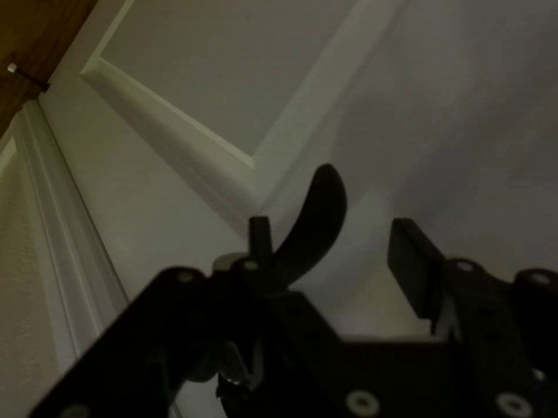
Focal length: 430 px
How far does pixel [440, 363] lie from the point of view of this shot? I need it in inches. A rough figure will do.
4 in

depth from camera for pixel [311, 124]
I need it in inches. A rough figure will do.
12 in

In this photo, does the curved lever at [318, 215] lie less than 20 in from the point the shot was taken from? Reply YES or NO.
YES

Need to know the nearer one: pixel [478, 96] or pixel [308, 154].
pixel [478, 96]

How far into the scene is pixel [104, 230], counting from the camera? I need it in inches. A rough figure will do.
18 in

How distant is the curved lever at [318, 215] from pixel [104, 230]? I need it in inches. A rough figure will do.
13 in

